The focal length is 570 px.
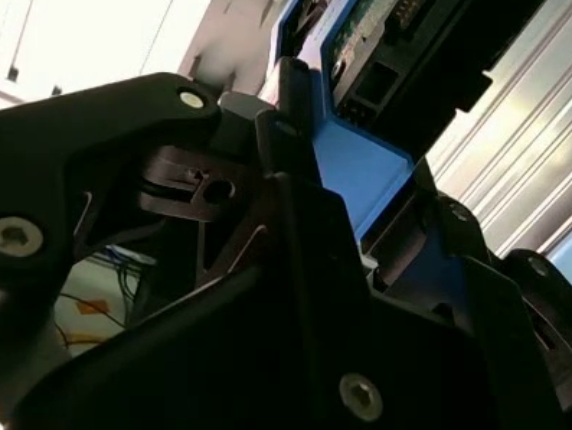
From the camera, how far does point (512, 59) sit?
19.05 inches

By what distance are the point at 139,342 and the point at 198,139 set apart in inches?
1.82

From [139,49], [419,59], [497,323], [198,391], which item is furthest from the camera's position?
[139,49]

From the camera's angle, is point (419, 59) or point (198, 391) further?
point (419, 59)

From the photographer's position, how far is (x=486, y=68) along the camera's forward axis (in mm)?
122

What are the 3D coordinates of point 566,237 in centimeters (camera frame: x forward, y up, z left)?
(55.3, -2.2, -27.5)

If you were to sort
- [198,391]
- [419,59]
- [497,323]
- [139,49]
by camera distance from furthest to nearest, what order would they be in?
[139,49] > [419,59] > [497,323] > [198,391]

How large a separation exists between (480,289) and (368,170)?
4.3 centimetres

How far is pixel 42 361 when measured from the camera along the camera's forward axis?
7.1 cm

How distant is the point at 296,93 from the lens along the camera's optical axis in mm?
139

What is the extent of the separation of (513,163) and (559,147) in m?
0.045

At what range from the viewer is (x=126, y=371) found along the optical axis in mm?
66

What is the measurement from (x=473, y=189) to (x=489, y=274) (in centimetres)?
49.1

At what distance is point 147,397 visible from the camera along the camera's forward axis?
0.064 meters

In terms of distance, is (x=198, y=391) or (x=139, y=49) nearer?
(x=198, y=391)

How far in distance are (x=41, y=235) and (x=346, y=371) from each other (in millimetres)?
41

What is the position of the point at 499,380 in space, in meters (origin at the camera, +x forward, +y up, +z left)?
(0.082, -0.023, -0.030)

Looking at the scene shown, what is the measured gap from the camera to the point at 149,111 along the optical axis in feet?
0.325

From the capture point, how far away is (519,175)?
0.558 m

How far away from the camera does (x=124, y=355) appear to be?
2.65 inches

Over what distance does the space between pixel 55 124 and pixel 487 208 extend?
0.553m

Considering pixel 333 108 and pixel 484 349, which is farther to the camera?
pixel 333 108

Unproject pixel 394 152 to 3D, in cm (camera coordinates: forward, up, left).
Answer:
(13.0, 1.4, -2.5)
